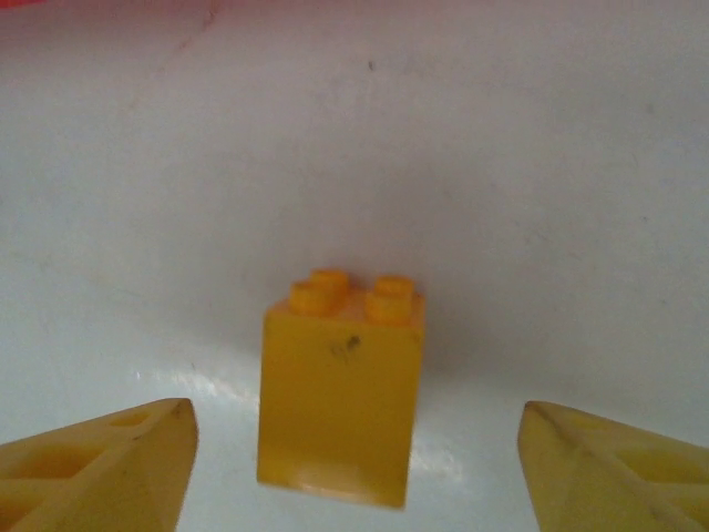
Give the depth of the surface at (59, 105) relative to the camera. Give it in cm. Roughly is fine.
12 centimetres

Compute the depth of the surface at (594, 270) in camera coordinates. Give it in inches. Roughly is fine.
4 inches

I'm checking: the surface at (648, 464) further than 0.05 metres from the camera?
yes

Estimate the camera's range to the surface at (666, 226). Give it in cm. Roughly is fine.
10 centimetres

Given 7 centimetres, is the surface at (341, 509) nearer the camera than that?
no

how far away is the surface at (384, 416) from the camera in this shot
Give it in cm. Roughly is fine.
8 centimetres

